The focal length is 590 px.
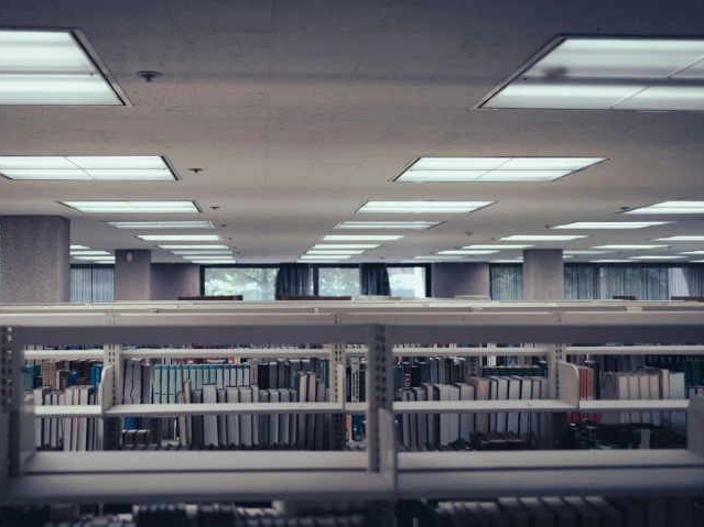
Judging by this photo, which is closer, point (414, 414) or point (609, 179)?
point (414, 414)

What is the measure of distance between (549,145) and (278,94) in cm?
215

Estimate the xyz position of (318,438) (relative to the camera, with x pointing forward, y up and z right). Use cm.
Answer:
(306, -91, -17)

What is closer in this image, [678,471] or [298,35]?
[678,471]

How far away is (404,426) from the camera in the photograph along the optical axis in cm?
327

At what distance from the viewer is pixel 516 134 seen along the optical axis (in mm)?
3934

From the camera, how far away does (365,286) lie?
68.6ft

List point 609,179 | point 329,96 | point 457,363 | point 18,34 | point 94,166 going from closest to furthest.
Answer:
point 18,34 < point 329,96 < point 457,363 < point 94,166 < point 609,179

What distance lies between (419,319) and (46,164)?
3.43 metres

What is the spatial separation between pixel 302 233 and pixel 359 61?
310 inches

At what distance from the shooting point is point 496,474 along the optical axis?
5.25 feet

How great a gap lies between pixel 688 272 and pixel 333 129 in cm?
2113

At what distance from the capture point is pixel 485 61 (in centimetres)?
267

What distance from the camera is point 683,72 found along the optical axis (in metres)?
2.89

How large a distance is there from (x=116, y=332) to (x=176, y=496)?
1.40 ft

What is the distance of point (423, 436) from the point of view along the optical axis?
10.9ft

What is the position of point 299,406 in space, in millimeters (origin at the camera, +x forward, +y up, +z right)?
(2937, -718, -267)

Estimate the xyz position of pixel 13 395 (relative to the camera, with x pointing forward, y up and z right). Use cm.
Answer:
(148, -35, -89)

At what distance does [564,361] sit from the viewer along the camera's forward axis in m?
3.10

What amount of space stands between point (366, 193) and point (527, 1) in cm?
405

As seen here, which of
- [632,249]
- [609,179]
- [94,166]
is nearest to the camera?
[94,166]

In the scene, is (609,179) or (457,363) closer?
(457,363)

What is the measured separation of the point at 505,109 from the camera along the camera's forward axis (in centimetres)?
339
